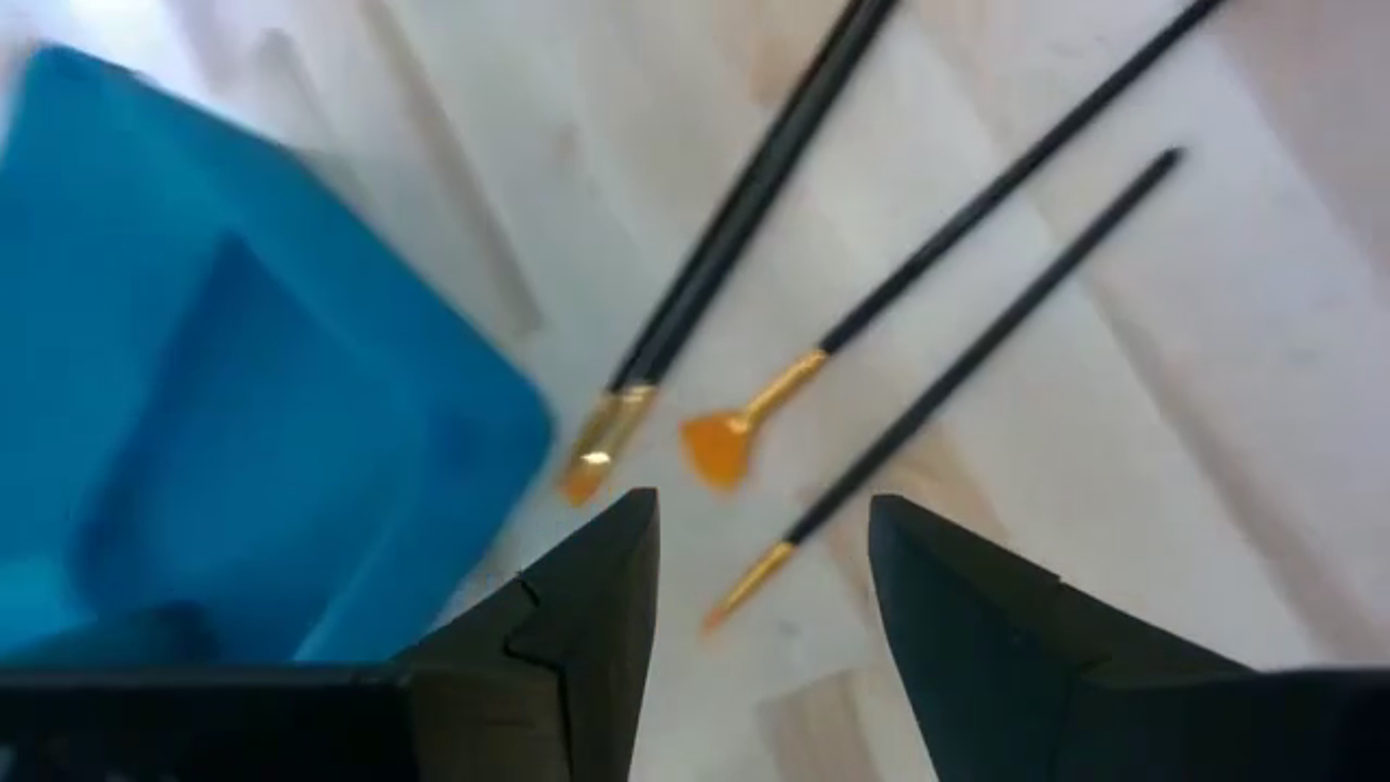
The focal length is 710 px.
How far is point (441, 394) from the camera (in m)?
0.167
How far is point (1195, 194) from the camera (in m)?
0.154
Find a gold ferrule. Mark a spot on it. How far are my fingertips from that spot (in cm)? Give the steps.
Where the fingertips would meet: at (766, 520), depth ≈ 11.0 cm
Gold ferrule: at (793, 379), depth ≈ 18.8 cm
Forward = object depth - fingertip depth = 18.8 - 11.0 = 7.8 cm
Right of the fingertips ≈ 1.5 cm
Down from the fingertips ≈ -2.4 cm
Total distance = sqrt(forward^2 + right^2 + down^2) = sqrt(7.8^2 + 1.5^2 + (-2.4)^2) = 8.3 cm
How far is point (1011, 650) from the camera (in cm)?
6.7
